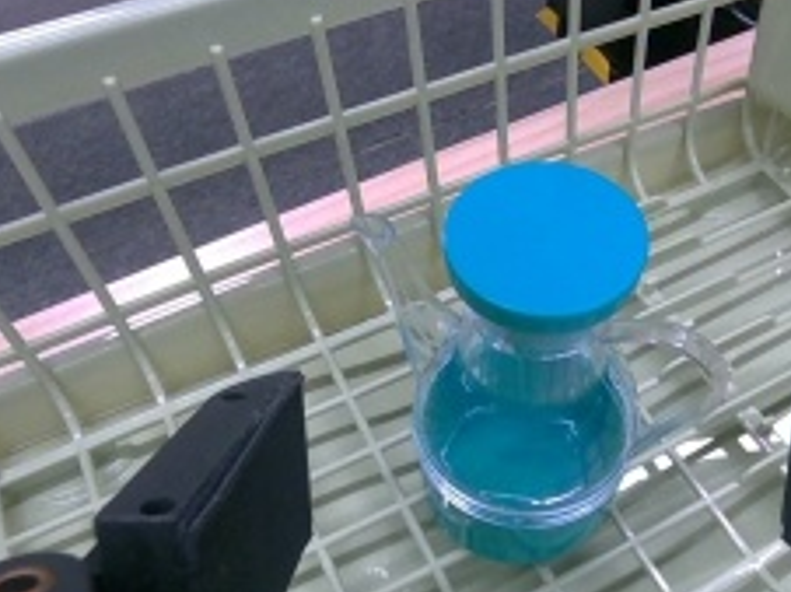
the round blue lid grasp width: 4.1 cm
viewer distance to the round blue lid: 15.8 cm
